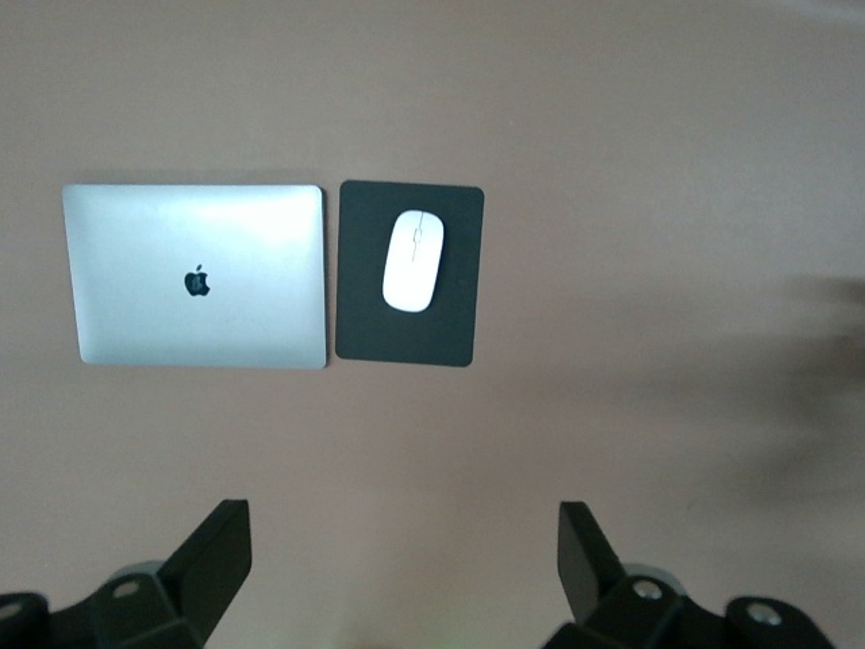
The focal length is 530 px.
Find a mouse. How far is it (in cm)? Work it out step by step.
Position in the image: (419, 230)
Edges: (403, 309), (422, 211)
Apparent size = sqrt((422 - 403)**2 + (309 - 211)**2) = 100 px
Real size ~ 11.2 cm
Depth = focal length * real size / apparent size = 530 * 11.2 / 100 = 59.4 cm
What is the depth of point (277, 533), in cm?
67.1
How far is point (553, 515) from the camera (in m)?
0.66
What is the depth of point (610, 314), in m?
0.61
